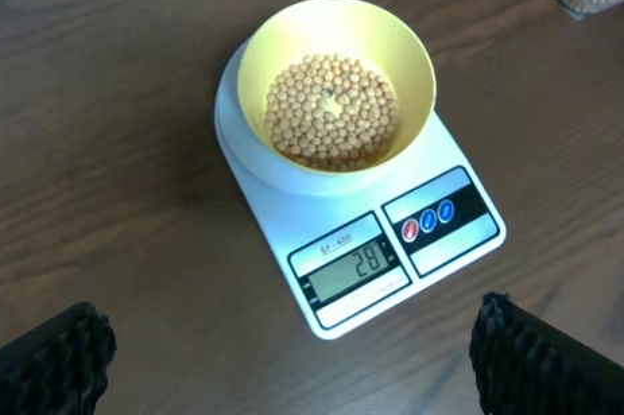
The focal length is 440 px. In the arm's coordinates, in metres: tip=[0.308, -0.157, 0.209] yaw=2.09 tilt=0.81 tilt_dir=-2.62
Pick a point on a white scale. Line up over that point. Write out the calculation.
White scale: at (368, 239)
Spot straight below the gripper: (290, 333)
Error right in the picture ≈ 0.052 m
Error up in the picture ≈ 0.060 m
Picture right, in the arm's axes = (cos(yaw), sin(yaw)) = (cos(2.09), sin(2.09)) = (-0.496, 0.868)
Picture up, in the arm's axes = (-sin(yaw), cos(yaw)) = (-0.868, -0.496)
Move = error right × picture right + error up × picture up = 0.052 × (-0.496, 0.868) + 0.060 × (-0.868, -0.496) = (-0.078, 0.015) m
New position = tip + move = (0.308, -0.157) + (-0.078, 0.015) = (0.230, -0.142) m
Length of the move = √((-0.078)² + 0.015²) = 0.079 m
Lined up to begin with (within 0.02 m)? 0.079 ≥ 0.02, so no
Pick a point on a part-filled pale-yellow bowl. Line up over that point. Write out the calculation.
Part-filled pale-yellow bowl: at (326, 24)
Spot straight below the gripper: (290, 333)
Error right in the picture ≈ 0.022 m
Error up in the picture ≈ 0.194 m
Picture right, in the arm's axes = (cos(yaw), sin(yaw)) = (cos(2.09), sin(2.09)) = (-0.496, 0.868)
Picture up, in the arm's axes = (-sin(yaw), cos(yaw)) = (-0.868, -0.496)
Move = error right × picture right + error up × picture up = 0.022 × (-0.496, 0.868) + 0.194 × (-0.868, -0.496) = (-0.179, -0.077) m
New position = tip + move = (0.308, -0.157) + (-0.179, -0.077) = (0.129, -0.234) m
Length of the move = √((-0.179)² + (-0.077)²) = 0.195 m
Lined up to begin with (within 0.02 m)? 0.195 ≥ 0.02, so no
